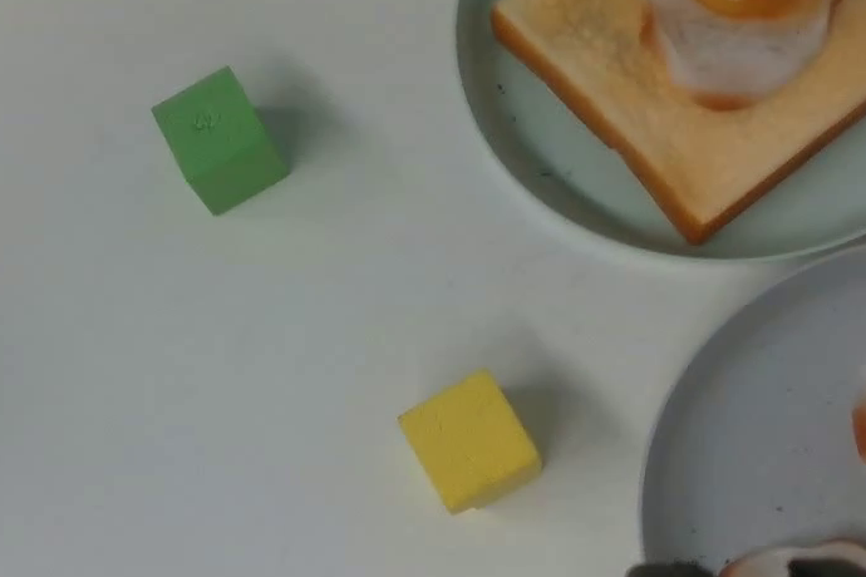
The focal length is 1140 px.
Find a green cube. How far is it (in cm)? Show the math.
Pixel: (211, 127)
Endpoints: (188, 88), (250, 197)
Size in the image = √((250 − 188)² + (197 − 88)²) = 125 px
Physical size ≈ 4.7 cm
Depth = focal length × physical size ÷ size in the image = 1140 × 4.7 ÷ 125 = 42.9 cm
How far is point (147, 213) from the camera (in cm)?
46.2
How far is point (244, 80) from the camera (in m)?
0.466
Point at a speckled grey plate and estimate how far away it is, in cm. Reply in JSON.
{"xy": [758, 482], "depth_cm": 37.7}
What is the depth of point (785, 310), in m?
0.380
